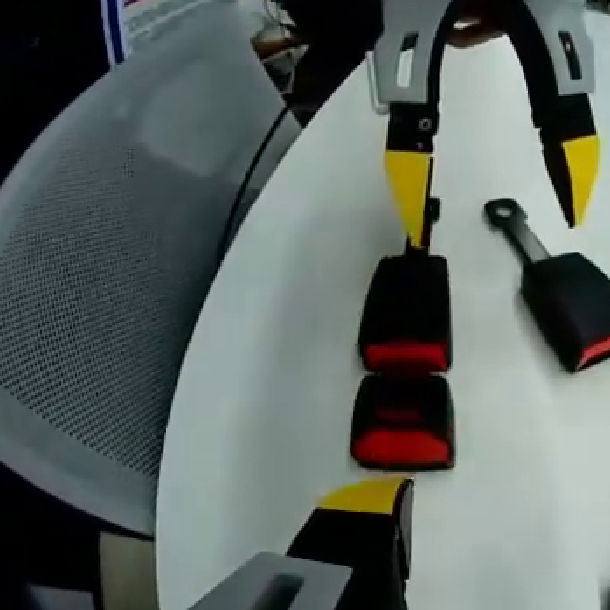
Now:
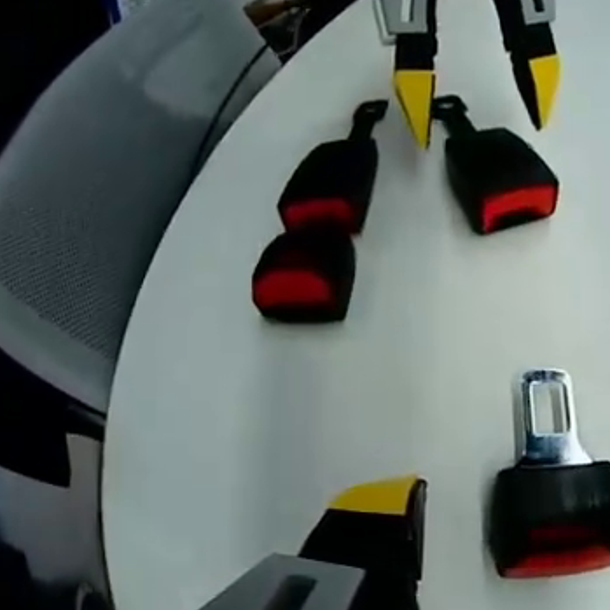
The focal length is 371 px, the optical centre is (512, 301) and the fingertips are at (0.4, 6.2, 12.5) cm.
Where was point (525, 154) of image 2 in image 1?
[608, 289]
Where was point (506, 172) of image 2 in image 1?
[594, 308]
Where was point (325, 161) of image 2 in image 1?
[397, 288]
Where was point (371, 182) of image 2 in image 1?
[448, 314]
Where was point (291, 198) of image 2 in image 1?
[371, 335]
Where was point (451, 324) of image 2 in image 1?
[558, 467]
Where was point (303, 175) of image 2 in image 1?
[377, 304]
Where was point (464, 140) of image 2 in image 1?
[540, 266]
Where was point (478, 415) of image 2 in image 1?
[592, 545]
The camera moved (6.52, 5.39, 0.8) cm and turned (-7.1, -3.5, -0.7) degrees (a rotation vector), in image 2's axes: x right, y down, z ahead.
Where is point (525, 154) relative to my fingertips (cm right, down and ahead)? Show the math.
Same point in image 1: (608, 289)
Lens distortion: small
Corrected for the turn = (608, 289) rotated by (7.1, 3.5, 0.7) degrees = (634, 243)
Parallax in x = 634 − 525 = 109 px
Pixels from centre = 634 − 512 = 122 px
Depth = (focal length × move right − pixels from centre × move ahead) ÷ parallax = (371 × 6.52 − 122 × 0.8) ÷ 109 = (2418.92 − 97.6) ÷ 109 = 2321.32 ÷ 109 = 21.3 cm
Right of the camera ≈ 0.8 cm
Down from the camera ≈ -8.9 cm
Offset = (right, down, depth) − fingertips = (0.8, -8.9, 21.3) − (0.4, 6.2, 12.5) = (0.4, -15.1, 8.8) cm
Between the fingers? no
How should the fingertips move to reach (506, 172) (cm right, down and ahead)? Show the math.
Same point in image 1: (594, 308)
Lens distortion: small
Corrected for the turn = (594, 308) rotated by (7.1, 3.5, 0.7) degrees = (619, 263)
Parallax in x = 619 − 506 = 113 px
Pixels from centre = 619 − 512 = 107 px
Depth = (focal length × move right − pixels from centre × move ahead) ÷ parallax = (371 × 6.52 − 107 × 0.8) ÷ 113 = (2418.92 − 85.6) ÷ 113 = 2333.32 ÷ 113 = 20.6 cm
Right of the camera ≈ -0.4 cm
Down from the camera ≈ -7.5 cm
Offset = (right, down, depth) − fingertips = (-0.4, -7.5, 20.6) − (0.4, 6.2, 12.5) = (-0.8, -13.7, 8.1) cm
Between the fingers? no
